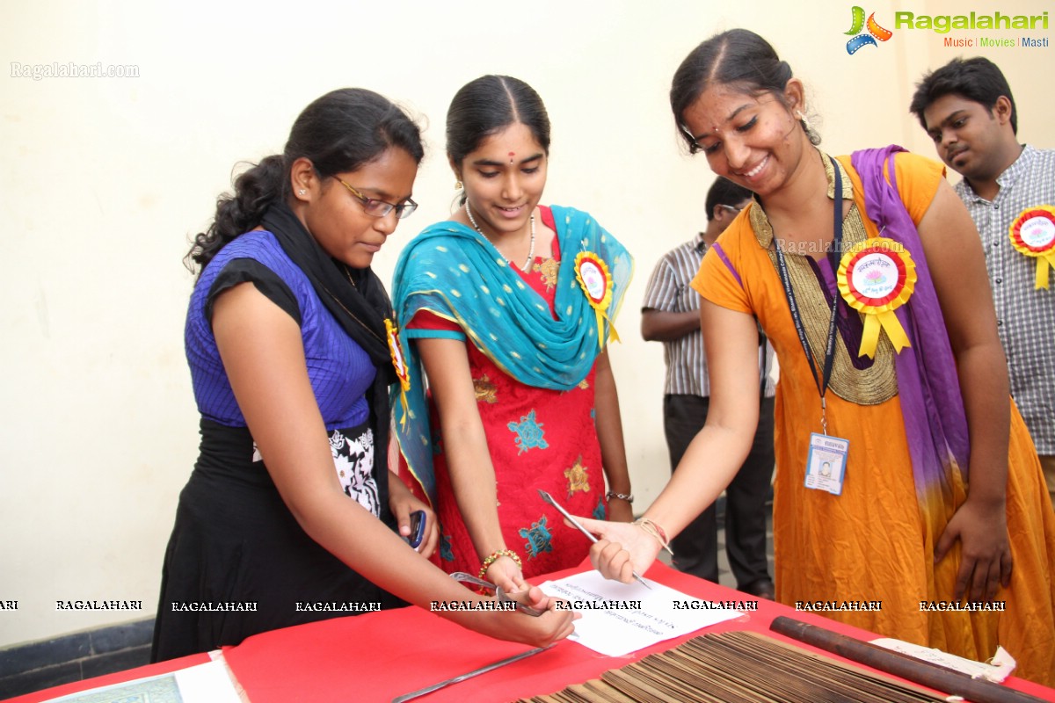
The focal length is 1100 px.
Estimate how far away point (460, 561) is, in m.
1.772
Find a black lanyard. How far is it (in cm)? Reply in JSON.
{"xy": [834, 302], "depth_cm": 157.8}
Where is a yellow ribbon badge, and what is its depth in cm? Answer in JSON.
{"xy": [877, 289], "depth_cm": 152.3}
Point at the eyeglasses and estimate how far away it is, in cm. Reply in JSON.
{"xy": [381, 205], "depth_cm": 156.1}
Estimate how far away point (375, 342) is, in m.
1.598
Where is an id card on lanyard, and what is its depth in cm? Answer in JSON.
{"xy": [821, 442], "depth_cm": 158.1}
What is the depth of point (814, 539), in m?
1.612
